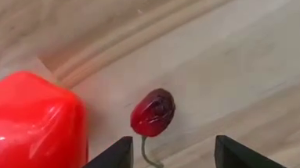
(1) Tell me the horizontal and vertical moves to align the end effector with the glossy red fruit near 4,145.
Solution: Needs 6.1 centimetres to the left and 1.3 centimetres up to point at the glossy red fruit near 4,145.
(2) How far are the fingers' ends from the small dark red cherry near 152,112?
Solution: About 1.8 centimetres from the small dark red cherry near 152,112.
